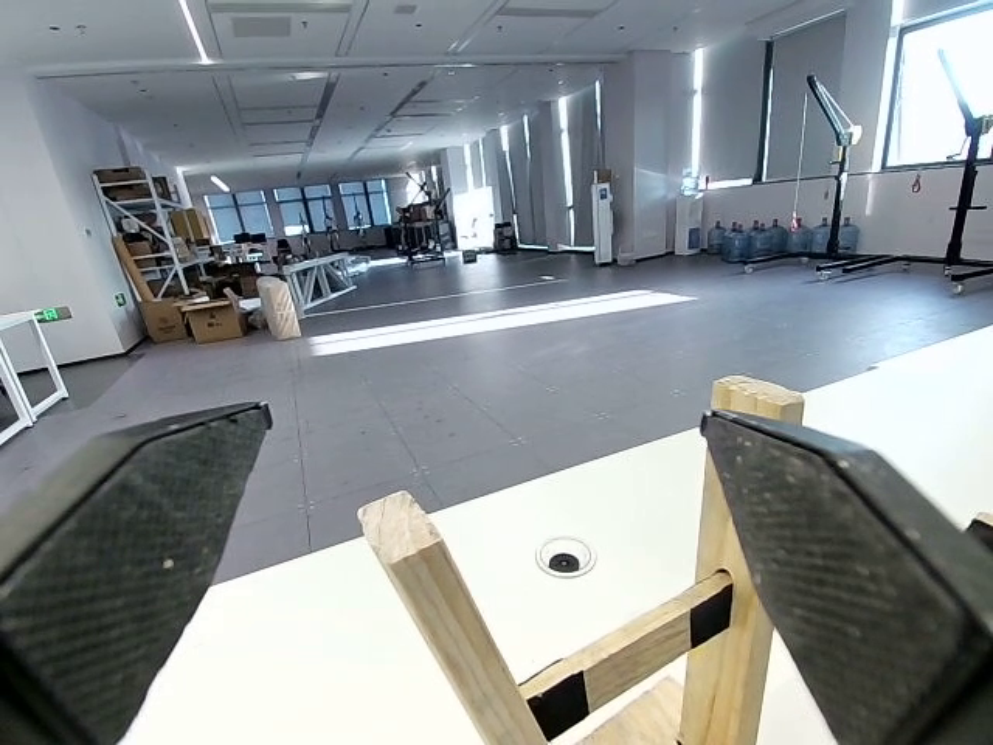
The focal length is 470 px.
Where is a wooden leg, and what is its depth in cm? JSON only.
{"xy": [411, 551], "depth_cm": 13.3}
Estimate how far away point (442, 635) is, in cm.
14.3
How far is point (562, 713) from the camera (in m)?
0.184
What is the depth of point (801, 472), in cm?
6.5
